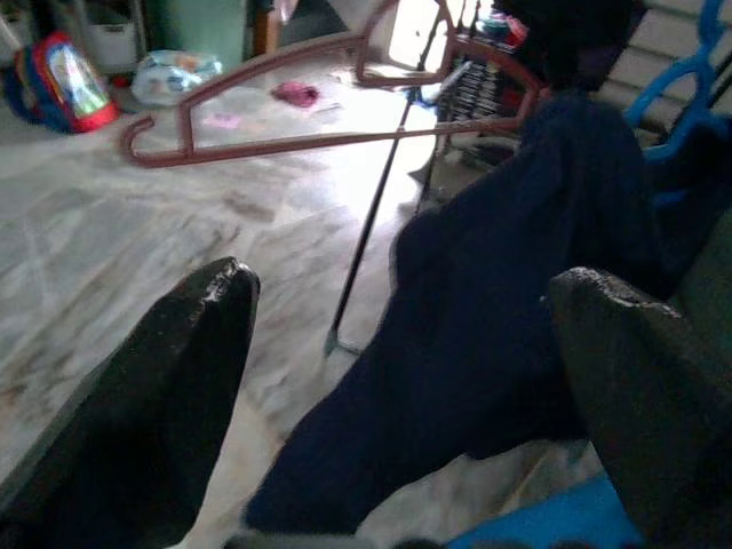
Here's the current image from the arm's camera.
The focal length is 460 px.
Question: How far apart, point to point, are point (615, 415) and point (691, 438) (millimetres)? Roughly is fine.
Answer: 16 millimetres.

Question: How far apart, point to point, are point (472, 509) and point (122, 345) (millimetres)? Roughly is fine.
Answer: 882 millimetres.

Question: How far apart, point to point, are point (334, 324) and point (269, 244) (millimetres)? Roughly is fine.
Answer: 391 millimetres.

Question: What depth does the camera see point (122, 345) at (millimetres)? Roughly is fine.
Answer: 67 millimetres.

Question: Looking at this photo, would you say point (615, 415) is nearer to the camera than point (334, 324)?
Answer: Yes.

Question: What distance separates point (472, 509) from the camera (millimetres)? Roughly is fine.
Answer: 818 millimetres.

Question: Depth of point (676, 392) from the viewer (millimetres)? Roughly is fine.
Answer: 65 millimetres.

